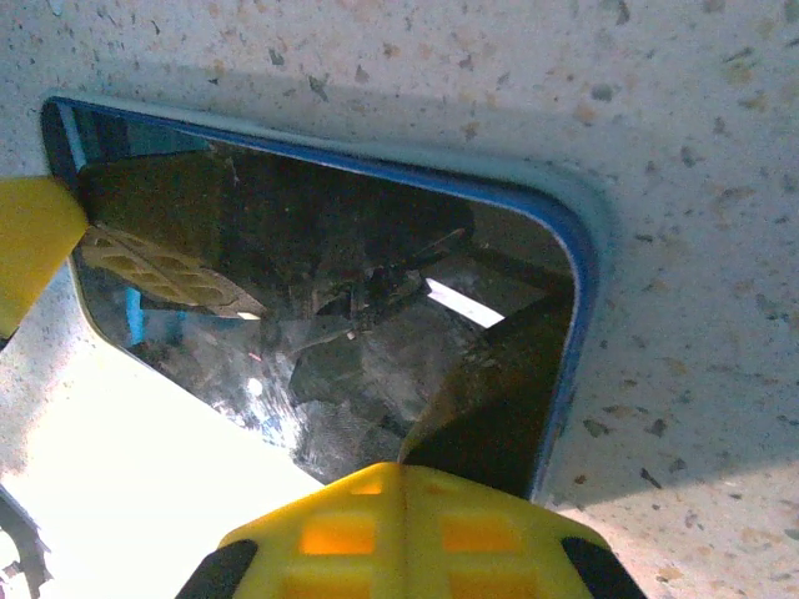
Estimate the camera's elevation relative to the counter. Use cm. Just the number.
7.7
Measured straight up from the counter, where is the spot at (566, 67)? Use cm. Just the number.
0.0
